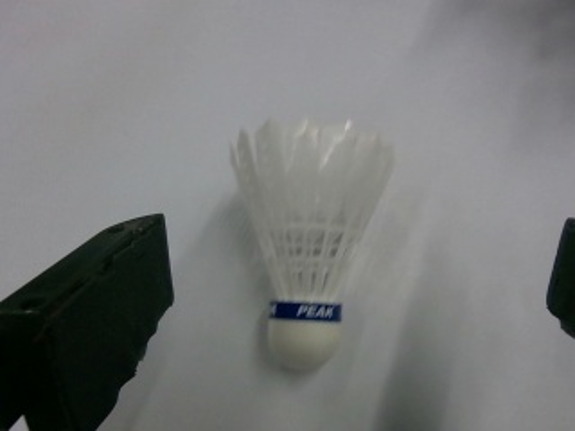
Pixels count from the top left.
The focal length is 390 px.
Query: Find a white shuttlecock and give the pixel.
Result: (311, 237)
